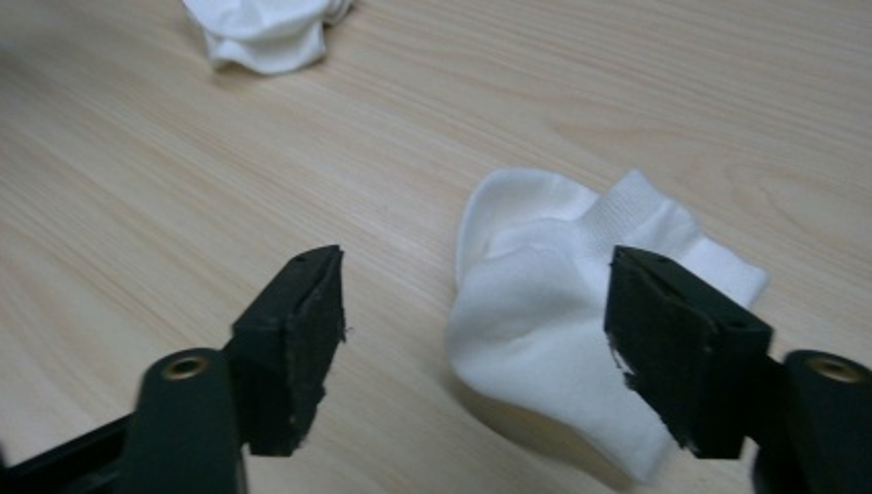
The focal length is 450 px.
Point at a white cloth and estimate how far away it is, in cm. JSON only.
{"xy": [543, 231], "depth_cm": 15.2}
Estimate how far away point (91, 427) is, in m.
0.142
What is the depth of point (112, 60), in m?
0.242
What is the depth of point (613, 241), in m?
0.145
